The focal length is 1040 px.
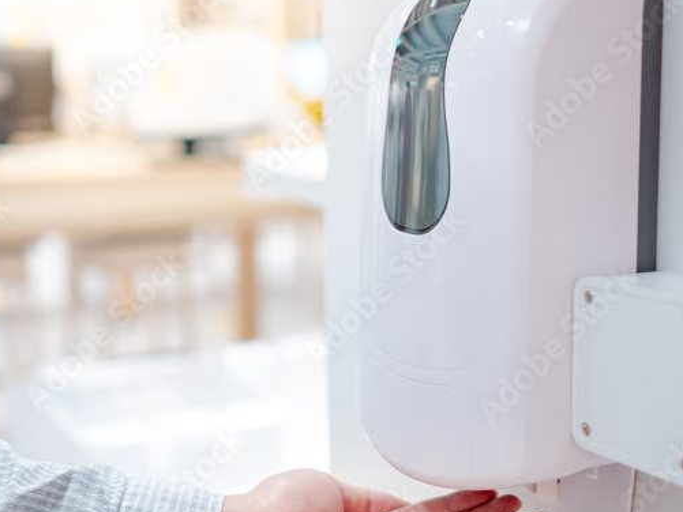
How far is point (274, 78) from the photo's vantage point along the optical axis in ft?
11.1

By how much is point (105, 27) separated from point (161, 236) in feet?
6.15

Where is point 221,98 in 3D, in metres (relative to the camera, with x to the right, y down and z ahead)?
(-0.37, -0.48, 3.21)

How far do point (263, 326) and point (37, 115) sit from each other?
126cm

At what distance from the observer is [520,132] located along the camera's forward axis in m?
0.56

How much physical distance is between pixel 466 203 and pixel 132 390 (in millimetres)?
903

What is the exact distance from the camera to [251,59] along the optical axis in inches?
127

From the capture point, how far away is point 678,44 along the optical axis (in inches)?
22.8

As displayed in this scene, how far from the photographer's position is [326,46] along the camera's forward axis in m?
0.89

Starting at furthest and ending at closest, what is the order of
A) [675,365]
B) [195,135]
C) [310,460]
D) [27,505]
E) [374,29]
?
[195,135]
[310,460]
[374,29]
[27,505]
[675,365]

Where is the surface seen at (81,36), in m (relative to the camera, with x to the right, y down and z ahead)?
(-1.26, -1.06, 4.98)

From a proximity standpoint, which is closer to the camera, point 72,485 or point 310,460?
point 72,485

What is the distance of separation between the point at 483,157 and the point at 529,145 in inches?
1.0

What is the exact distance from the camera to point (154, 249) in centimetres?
350

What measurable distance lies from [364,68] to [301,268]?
15.2 feet

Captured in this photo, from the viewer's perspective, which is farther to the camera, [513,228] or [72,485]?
[72,485]

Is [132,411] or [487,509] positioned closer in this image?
[487,509]

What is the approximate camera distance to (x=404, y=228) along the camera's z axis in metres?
0.62

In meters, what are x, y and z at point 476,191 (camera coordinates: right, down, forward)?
(0.07, -0.03, 0.58)

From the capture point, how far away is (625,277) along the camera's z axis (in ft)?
1.92

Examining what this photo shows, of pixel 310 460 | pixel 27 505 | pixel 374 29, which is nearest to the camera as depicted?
pixel 27 505

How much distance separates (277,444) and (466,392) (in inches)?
23.9

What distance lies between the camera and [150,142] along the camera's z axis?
3299 millimetres
